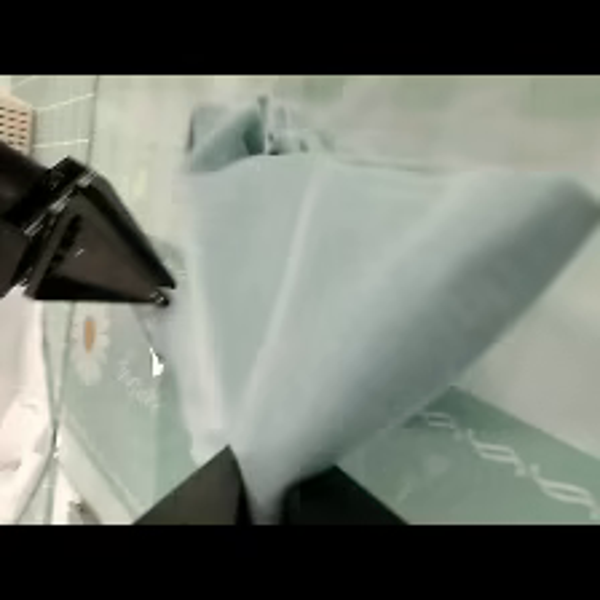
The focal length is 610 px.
Measure the straight-line distance from the spot at pixel x=119, y=504 to the spot at pixel x=73, y=467. Give it in mm. Format: JSON -> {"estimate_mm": 153}
Which one is closer to the lens, the spot at pixel x=456, y=478 or the spot at pixel x=119, y=504, in this image? Format: JSON -> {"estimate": "spot at pixel x=456, y=478"}
Which one is farther, camera-wise: the spot at pixel x=448, y=480 or the spot at pixel x=587, y=400? Format: JSON -> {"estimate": "spot at pixel x=448, y=480"}
how much further is the spot at pixel x=73, y=467 than the spot at pixel x=105, y=113 from the cam
Give it in mm. Format: JSON -> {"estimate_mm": 124}
Depth of the spot at pixel x=354, y=111 from the viewer? Give it in mm. Format: JSON -> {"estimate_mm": 336}
